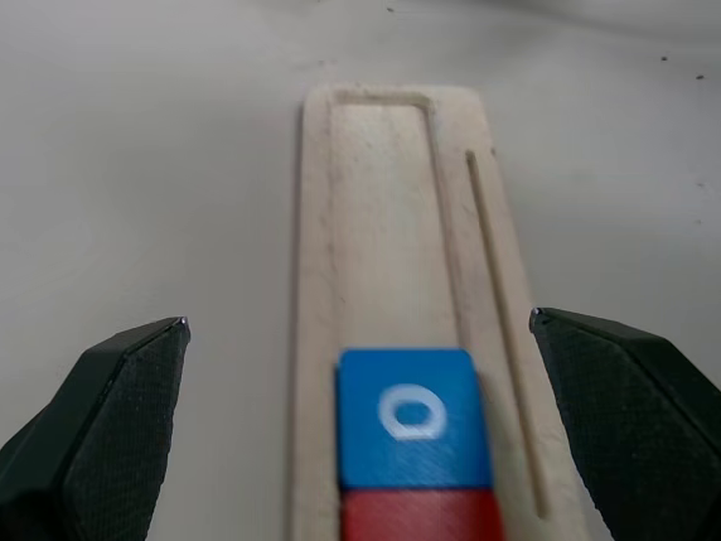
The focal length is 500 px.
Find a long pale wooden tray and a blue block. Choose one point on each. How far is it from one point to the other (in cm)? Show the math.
Long pale wooden tray: at (409, 251), depth ≈ 13.7 cm
Blue block: at (411, 431), depth ≈ 10.6 cm
Gap across the image ≈ 4.2 cm
Depth gap = 13.7 - 10.6 = 3.1 cm
Straight-line distance = √(gap across the image² + depth gap²) = √(4.2² + 3.1²) = 5.2 cm
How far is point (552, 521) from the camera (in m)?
0.10
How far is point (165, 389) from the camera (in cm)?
8.8
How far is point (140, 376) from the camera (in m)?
0.08
